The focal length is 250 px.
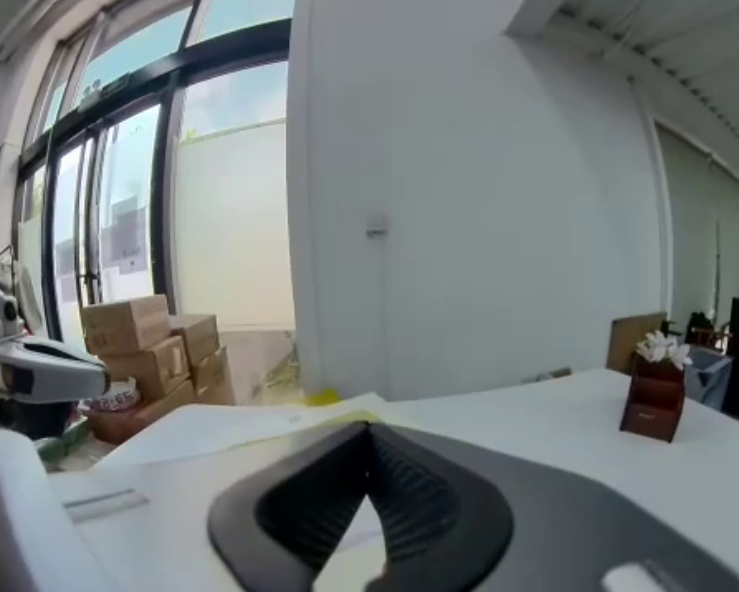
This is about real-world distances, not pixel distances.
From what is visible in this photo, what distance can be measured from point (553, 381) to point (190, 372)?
50.90 inches

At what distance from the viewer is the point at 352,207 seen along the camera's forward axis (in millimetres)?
1023

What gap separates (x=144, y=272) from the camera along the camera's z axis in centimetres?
133.4

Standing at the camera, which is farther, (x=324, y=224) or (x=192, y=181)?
(x=192, y=181)

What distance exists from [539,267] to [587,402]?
2.716 ft

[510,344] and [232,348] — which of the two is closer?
[510,344]

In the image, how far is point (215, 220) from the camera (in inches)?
53.57

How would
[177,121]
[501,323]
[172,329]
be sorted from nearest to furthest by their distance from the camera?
[172,329] → [501,323] → [177,121]

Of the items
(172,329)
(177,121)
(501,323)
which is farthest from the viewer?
(177,121)

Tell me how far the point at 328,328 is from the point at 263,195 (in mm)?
898

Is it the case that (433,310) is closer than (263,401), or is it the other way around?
(433,310)

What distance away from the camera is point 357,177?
1009 mm

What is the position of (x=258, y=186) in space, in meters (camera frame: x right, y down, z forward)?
(-0.655, -0.653, 1.344)

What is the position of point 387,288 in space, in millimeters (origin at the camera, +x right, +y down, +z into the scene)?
(78, -32, 1058)

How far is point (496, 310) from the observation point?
42.35 inches

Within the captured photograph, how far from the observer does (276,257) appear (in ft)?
4.542

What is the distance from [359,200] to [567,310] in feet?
3.823

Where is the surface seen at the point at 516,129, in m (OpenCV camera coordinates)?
(0.718, -0.818, 0.990)

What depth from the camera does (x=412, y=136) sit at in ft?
3.253

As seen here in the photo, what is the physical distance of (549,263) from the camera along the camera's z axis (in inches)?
41.74

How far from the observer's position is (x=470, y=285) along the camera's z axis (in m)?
1.063

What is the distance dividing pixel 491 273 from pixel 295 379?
4.203 ft

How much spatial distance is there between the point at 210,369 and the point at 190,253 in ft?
2.621
